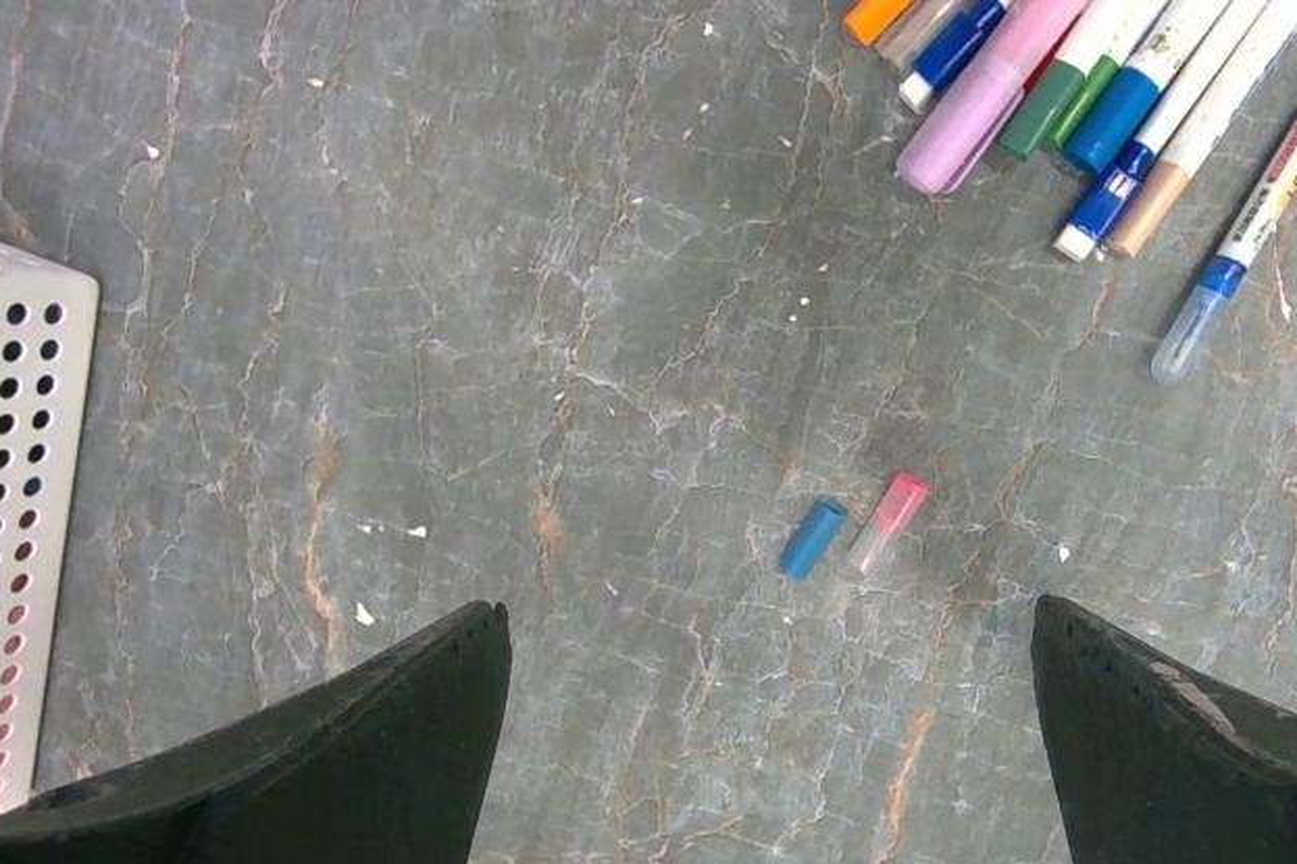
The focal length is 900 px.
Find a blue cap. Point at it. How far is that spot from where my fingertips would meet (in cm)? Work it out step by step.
Where the fingertips would meet: at (766, 615), depth ≈ 14.9 cm
Blue cap: at (821, 521), depth ≈ 33.2 cm
Ahead = object depth - fingertip depth = 33.2 - 14.9 = 18.3 cm
Right of the fingertips ≈ 1.8 cm
Down from the fingertips ≈ -1.2 cm
Straight-line distance = √(ahead² + right² + down²) = √(18.3² + 1.8² + (-1.2)²) = 18.4 cm
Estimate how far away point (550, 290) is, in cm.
34.3
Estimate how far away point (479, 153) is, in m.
0.338
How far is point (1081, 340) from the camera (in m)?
0.315
